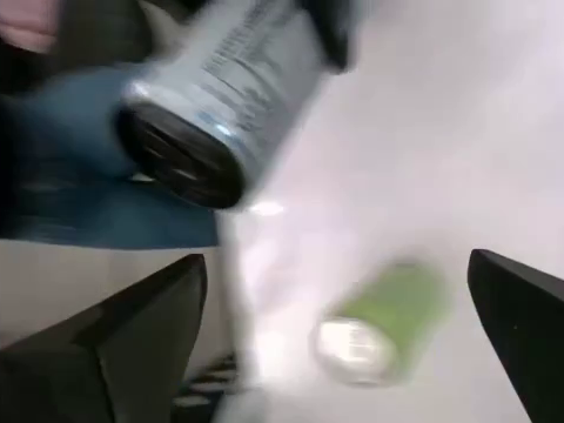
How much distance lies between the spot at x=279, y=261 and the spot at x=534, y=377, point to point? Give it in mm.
388

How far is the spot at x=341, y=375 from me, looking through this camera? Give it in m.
0.283

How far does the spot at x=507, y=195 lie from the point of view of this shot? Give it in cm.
29.7

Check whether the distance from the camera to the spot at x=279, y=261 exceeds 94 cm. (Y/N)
N

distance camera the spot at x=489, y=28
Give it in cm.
28.3

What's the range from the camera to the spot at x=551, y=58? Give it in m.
0.262

